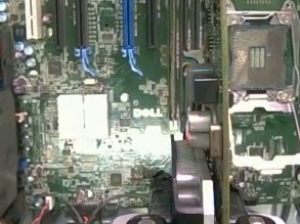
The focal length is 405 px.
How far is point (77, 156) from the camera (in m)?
0.371
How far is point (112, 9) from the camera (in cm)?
35.4
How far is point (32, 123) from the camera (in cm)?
36.5
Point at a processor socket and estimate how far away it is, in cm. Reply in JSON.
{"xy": [268, 55], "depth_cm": 36.5}
